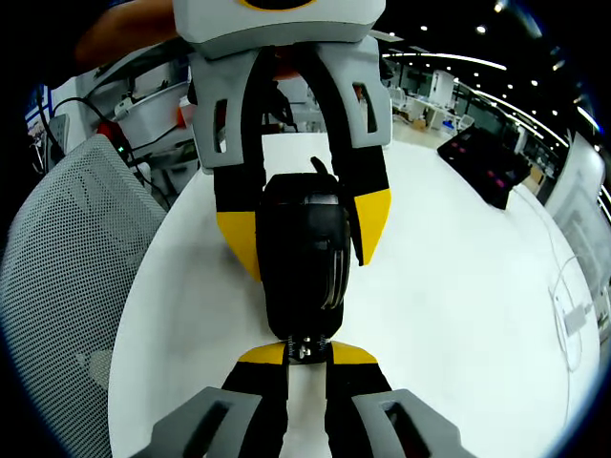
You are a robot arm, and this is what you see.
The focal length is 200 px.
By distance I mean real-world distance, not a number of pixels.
Calculate the distance from the spot at pixel <170, 222> to the spot at pixel <137, 284>. Tell me briefly.
Answer:
9.2 cm
Please identify which of the spot at pixel <196, 299> and the spot at pixel <170, 222> is nearest the camera. Tell me briefly.
Answer:
That would be the spot at pixel <196, 299>.
Say the depth of the spot at pixel <227, 318>. Tell me briefly.
Answer:
It's 13.8 cm away.
Give the depth of the spot at pixel <171, 110> relative to the camera. Tell me briefly.
Answer:
76.8 cm, roughly.
Would you say the spot at pixel <423, 326> lies more than 30 cm from where the camera is? (yes/no)
Answer:
No.
Does the spot at pixel <210, 222> lie beyond 8.8 cm of the camera? (yes/no)
Answer:
Yes.
